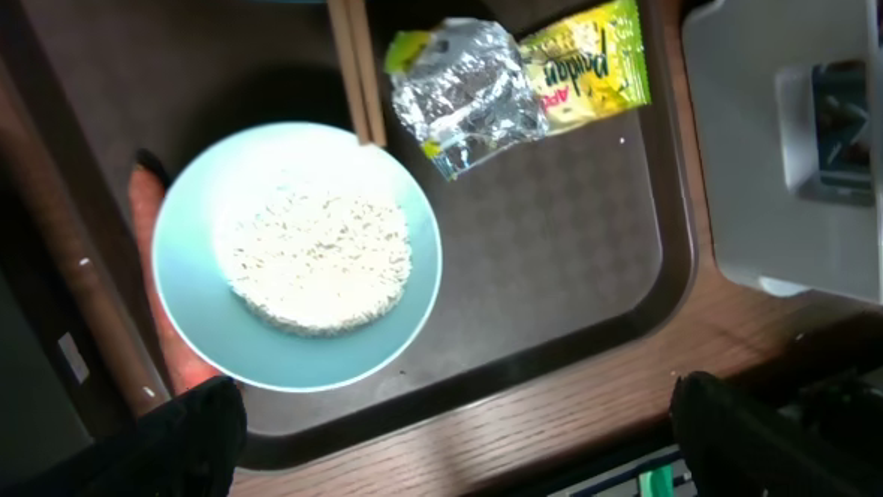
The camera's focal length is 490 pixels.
Which edge of the image, right or left, should be trimmed inward to remove the chopsticks near (347, 48) while keeping the yellow-green wrapper near (590, 68)?
(A) left
(B) right
A
From the camera's view, is it untrue that the chopsticks near (347, 48) is not to the right of the yellow-green wrapper near (590, 68)?
(A) no
(B) yes
A
